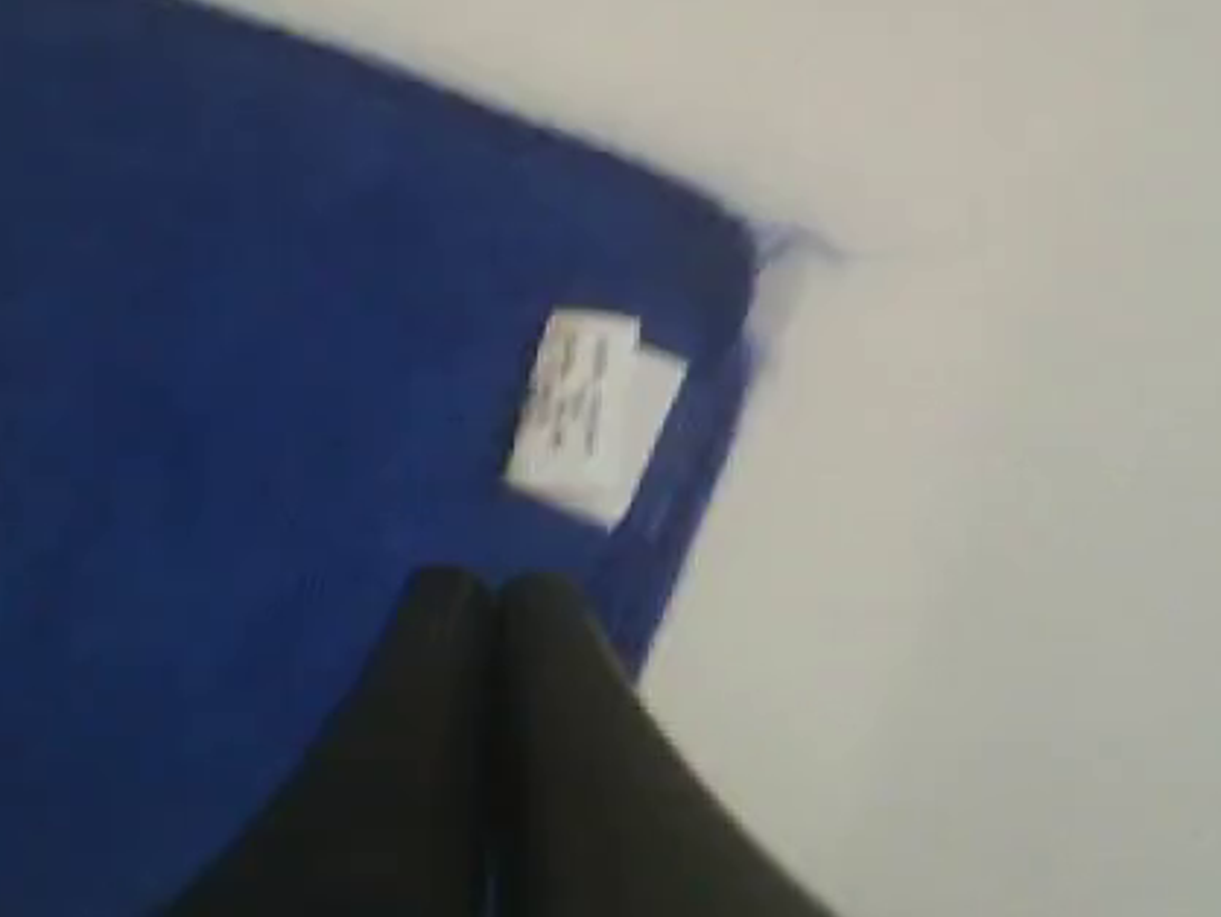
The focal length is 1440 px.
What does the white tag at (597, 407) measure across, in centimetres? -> About 2.0cm, judging by the image.
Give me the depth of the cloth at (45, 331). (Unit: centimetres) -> Looks like 21.7cm.
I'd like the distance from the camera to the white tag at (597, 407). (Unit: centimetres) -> 21.0cm.
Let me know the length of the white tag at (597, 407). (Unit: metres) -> close to 0.029m
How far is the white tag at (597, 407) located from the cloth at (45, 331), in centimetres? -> Somewhere around 8.4cm.
